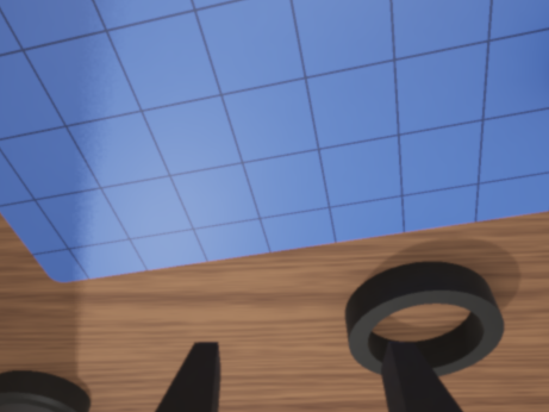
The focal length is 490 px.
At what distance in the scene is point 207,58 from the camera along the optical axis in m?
0.23

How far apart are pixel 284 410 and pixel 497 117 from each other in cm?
32.0

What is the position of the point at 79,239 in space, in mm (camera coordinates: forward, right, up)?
(301, -120, -21)

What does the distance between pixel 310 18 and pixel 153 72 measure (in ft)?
0.25

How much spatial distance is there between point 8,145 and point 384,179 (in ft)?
0.66

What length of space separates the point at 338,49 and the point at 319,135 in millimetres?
46

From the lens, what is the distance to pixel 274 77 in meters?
0.23

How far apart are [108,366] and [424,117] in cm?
31.3

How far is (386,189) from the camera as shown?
0.906ft

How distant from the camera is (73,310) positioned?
35.1 centimetres

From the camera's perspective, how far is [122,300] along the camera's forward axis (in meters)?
0.34

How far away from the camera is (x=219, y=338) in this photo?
37.4 cm

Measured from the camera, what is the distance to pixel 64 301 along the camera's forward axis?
13.58 inches

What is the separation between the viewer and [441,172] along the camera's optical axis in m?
0.27

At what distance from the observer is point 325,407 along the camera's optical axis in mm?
443

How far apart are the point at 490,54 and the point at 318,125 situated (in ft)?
0.27

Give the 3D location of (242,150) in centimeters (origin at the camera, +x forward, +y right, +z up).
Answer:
(25.9, -1.7, 2.9)

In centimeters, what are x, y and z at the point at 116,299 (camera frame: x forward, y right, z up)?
(34.3, -11.1, -6.6)
